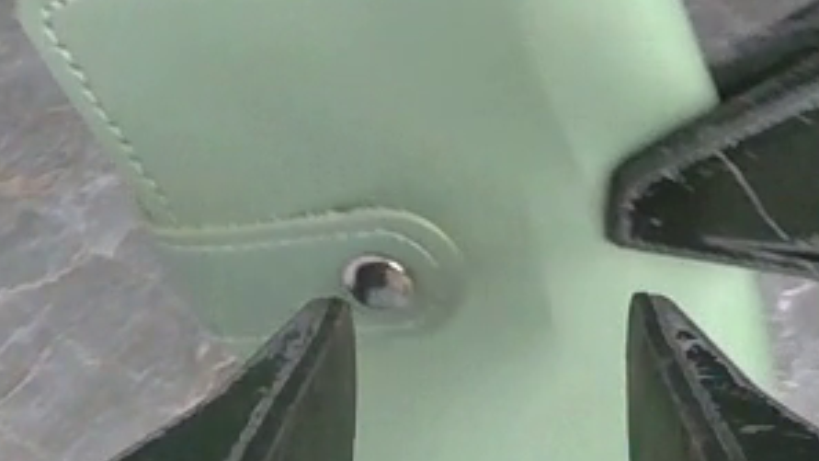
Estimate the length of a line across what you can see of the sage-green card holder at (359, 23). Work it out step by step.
True span ≈ 7.3 cm
Edge pixels: (161, 245), (701, 61)
Span in pixels = √((701 − 161)² + (245 − 61)²) = 570 px
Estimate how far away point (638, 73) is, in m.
0.148
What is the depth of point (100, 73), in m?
0.138
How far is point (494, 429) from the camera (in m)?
0.173
